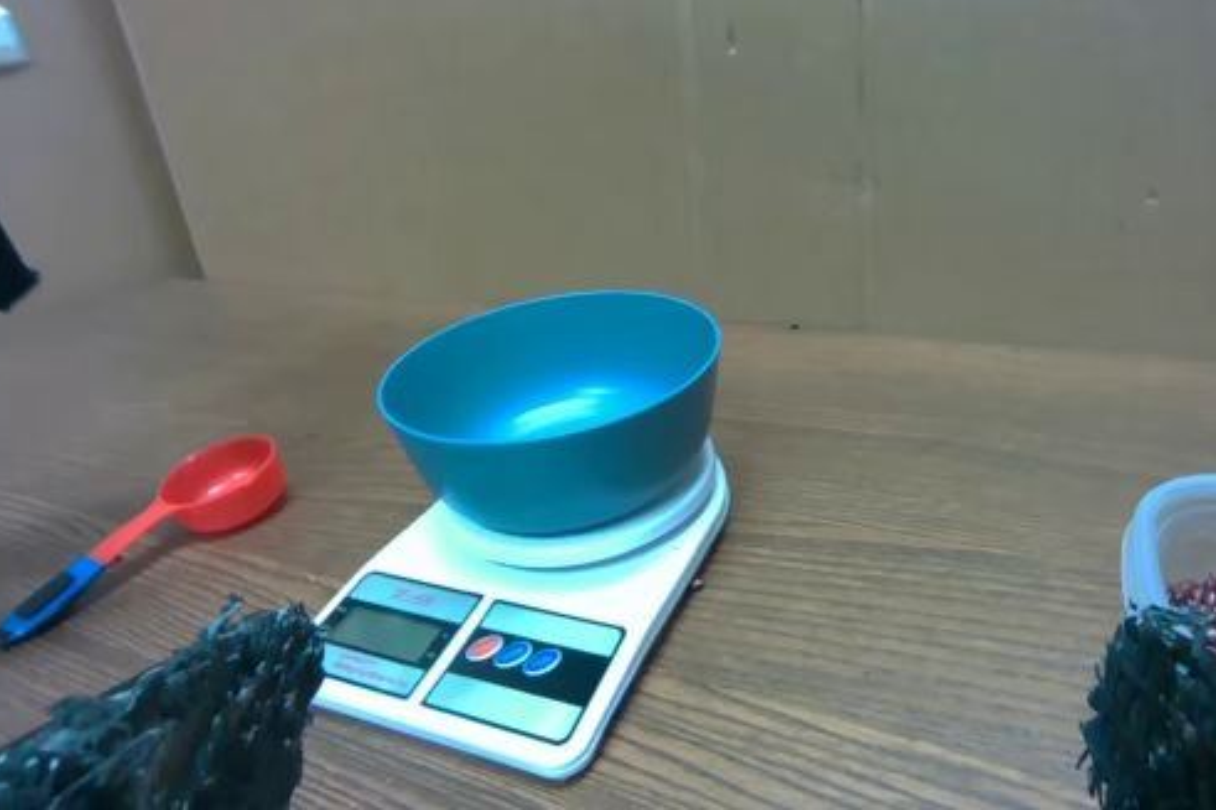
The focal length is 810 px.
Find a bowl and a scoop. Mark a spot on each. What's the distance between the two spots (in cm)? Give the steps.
Bowl: pixel (543, 402), depth ~ 47.0 cm
Scoop: pixel (219, 496), depth ~ 45.1 cm
Offset in the image plane ~ 18.7 cm
Depth offset = 47.0 - 45.1 = 1.9 cm
Total distance = sqrt(offset in the image plane**2 + depth offset**2) = sqrt(18.7**2 + 1.9**2) = 18.8 cm
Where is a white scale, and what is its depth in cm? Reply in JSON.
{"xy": [494, 627], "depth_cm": 34.6}
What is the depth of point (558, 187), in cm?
71.1
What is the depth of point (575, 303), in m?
0.47
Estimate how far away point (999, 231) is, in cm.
57.8
